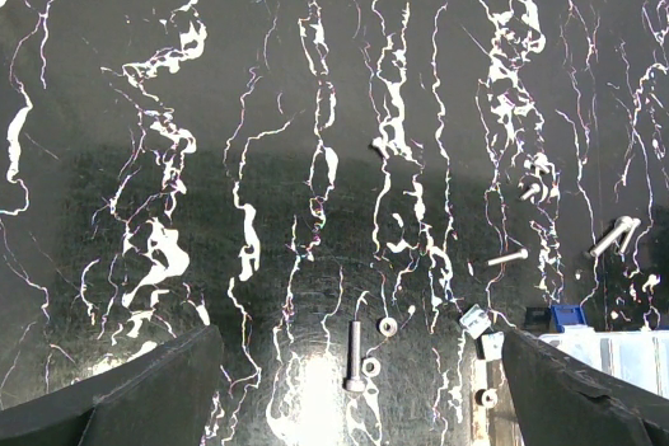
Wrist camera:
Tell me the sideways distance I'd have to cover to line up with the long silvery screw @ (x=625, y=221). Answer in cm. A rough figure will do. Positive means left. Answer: -22
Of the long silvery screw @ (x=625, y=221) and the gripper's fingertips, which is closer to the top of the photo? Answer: the long silvery screw @ (x=625, y=221)
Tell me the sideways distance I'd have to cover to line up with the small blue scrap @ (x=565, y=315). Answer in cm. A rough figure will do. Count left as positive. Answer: -16
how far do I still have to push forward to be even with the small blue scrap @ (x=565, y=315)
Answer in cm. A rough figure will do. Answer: 15
